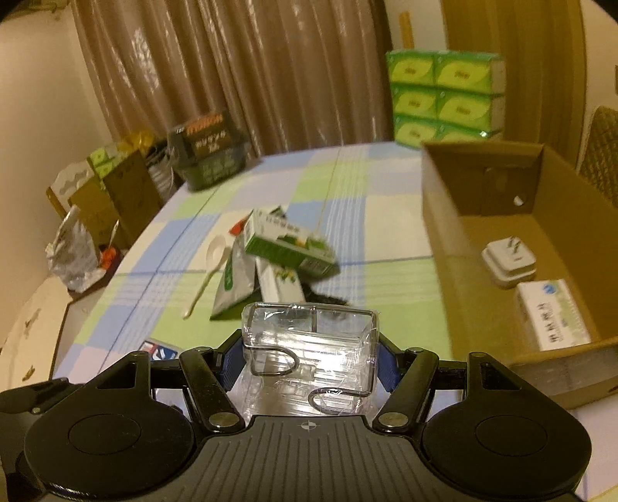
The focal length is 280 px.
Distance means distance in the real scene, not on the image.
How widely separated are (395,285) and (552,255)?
0.26 m

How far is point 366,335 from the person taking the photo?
0.13 meters

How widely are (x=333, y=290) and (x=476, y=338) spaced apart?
0.21 metres

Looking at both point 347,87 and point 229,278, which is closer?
point 229,278

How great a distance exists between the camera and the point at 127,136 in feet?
4.70

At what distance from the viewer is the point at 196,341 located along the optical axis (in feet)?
1.12

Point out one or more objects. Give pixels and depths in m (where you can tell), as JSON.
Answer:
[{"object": "plug", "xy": [509, 263], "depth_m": 0.284}, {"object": "clear wrapped holder", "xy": [309, 347]}, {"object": "white box", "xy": [552, 318], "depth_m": 0.220}]

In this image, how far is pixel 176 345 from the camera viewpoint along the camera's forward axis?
1.120ft

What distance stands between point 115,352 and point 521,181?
66.7cm

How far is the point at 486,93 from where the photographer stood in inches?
15.67

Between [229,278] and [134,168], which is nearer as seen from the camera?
[229,278]

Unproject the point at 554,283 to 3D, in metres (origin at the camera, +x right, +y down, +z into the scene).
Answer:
(0.291, 0.018, 0.247)

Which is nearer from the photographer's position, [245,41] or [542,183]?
[542,183]

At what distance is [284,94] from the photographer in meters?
1.34

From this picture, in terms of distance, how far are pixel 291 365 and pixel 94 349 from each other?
1.379 ft

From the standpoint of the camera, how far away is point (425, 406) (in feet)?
0.21

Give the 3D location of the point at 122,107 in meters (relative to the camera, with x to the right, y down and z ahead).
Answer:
(-1.190, -1.036, 1.382)

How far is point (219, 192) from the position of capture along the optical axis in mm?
652
